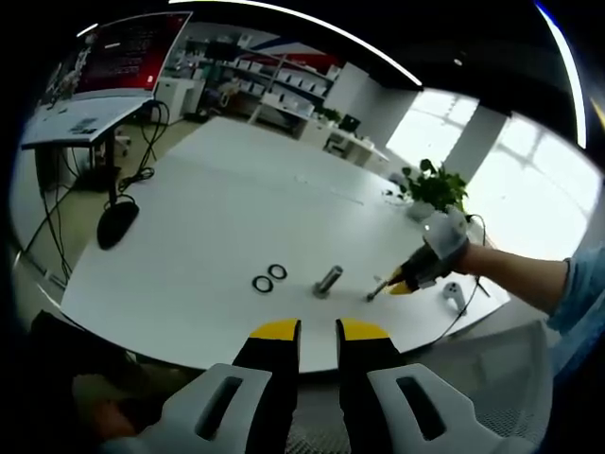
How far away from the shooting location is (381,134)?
4.412m

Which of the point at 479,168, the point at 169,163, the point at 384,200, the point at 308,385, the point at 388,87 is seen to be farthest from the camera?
the point at 388,87

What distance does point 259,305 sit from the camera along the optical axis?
0.285 metres

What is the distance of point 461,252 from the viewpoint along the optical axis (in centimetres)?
27.3

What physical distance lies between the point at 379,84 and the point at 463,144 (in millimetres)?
3540

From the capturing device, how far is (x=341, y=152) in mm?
3875

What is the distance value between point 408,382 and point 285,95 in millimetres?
5466

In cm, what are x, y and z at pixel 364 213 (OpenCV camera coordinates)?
(18.6, -6.5, 73.2)

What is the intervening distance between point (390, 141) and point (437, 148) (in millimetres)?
1384

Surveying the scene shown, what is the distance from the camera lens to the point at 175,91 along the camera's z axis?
1944 millimetres

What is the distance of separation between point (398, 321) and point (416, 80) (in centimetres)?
519.2

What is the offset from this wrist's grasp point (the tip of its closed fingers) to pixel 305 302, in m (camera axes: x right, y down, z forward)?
(-0.013, 0.072, 0.205)

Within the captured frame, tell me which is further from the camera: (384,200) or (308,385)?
(384,200)

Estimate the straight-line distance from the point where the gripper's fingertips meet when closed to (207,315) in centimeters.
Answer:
19.4

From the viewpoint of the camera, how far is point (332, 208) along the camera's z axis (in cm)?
64.3

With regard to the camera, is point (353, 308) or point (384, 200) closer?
point (353, 308)

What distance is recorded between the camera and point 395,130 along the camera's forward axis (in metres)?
3.966

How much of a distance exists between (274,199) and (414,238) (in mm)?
613

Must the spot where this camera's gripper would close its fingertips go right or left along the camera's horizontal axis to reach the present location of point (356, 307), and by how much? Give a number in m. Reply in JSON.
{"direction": "right", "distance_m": 0.085}

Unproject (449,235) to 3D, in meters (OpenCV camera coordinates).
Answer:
(0.210, 0.007, 0.262)

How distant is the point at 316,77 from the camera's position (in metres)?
4.070

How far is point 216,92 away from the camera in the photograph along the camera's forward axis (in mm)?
3261

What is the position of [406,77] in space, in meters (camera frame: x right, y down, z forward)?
(2.338, -3.890, 3.555)

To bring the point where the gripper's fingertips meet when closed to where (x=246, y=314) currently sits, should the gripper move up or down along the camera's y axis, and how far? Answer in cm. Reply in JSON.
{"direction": "down", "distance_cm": 7.2}

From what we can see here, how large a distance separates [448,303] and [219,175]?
81.7 centimetres

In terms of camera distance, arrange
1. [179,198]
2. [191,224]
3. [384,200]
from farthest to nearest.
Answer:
[384,200] → [179,198] → [191,224]

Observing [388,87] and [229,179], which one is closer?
[229,179]
